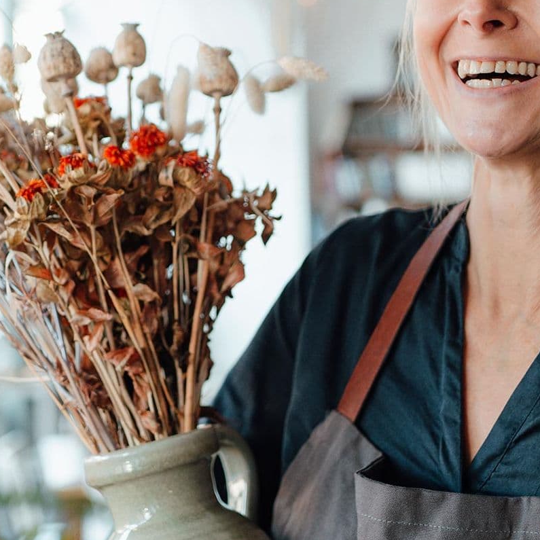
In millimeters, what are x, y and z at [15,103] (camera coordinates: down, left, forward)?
(-146, 223, 970)

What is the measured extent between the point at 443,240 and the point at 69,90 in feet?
1.55

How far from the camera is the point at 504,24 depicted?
106 cm

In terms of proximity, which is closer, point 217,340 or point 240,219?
point 240,219

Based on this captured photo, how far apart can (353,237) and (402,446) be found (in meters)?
0.26

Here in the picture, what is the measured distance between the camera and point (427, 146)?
4.73 feet

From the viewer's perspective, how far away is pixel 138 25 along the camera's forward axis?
1.00 m

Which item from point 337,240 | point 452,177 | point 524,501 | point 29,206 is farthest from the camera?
point 452,177

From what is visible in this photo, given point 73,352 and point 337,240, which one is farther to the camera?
point 337,240

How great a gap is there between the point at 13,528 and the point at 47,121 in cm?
192

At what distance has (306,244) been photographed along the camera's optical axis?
6.00m

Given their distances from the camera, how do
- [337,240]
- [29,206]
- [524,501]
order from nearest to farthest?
[29,206] → [524,501] → [337,240]

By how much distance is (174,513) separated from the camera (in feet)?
3.24

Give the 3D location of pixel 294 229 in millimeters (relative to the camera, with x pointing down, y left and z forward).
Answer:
(-224, -134, 6055)

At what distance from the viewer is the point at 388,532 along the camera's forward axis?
1034 millimetres

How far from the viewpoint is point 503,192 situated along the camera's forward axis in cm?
115

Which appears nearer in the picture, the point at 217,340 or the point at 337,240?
the point at 337,240

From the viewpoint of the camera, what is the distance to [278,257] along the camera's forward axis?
5985mm

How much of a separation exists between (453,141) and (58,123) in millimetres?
501

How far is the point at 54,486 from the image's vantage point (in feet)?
15.8

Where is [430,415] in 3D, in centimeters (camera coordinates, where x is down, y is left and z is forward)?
(15, -17, 115)

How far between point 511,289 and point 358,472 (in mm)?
256

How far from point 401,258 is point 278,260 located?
4701 millimetres
